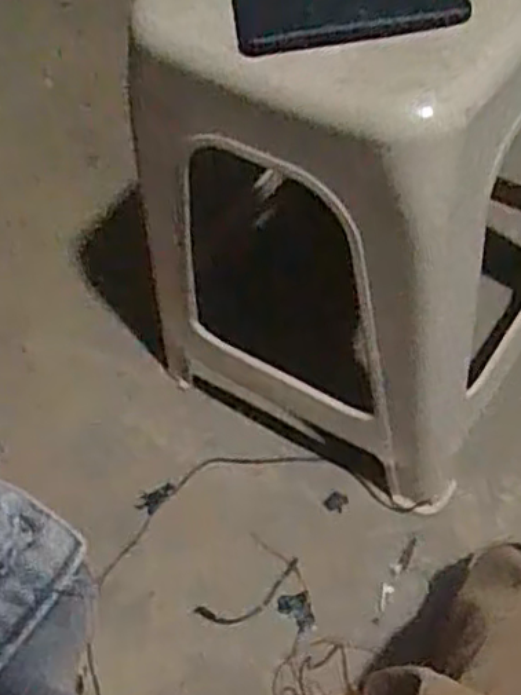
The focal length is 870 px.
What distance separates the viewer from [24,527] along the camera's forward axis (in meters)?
0.26

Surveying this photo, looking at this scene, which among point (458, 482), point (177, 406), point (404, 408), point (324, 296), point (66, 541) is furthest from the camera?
point (324, 296)

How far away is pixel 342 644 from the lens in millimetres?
820

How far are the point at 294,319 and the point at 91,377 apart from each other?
395 millimetres

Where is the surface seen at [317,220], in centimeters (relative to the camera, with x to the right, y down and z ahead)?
(7.5, -16.2, 112.8)

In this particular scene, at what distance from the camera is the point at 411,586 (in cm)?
84.8

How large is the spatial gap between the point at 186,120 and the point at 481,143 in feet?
0.70

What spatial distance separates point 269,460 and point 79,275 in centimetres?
35.7

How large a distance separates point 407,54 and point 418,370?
0.29 metres

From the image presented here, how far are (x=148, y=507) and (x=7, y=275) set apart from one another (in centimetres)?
40.0

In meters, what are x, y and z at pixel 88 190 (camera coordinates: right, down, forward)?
(-0.213, -0.194, 1.116)

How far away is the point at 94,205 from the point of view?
3.636 feet

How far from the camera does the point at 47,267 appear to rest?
1.12 metres

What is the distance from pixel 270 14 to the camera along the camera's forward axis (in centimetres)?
62.6

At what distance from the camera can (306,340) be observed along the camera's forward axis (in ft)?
4.53

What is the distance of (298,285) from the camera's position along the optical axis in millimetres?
1258

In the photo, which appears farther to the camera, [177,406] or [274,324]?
[274,324]

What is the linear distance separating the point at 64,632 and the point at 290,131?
423mm

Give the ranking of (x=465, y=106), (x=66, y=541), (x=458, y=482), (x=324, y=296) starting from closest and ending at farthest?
(x=66, y=541)
(x=465, y=106)
(x=458, y=482)
(x=324, y=296)

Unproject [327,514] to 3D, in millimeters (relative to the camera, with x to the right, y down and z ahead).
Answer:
(70, 175, 898)

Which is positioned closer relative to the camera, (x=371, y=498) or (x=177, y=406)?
(x=371, y=498)

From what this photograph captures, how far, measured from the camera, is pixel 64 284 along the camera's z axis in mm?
1106

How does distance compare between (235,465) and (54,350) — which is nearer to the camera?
(235,465)
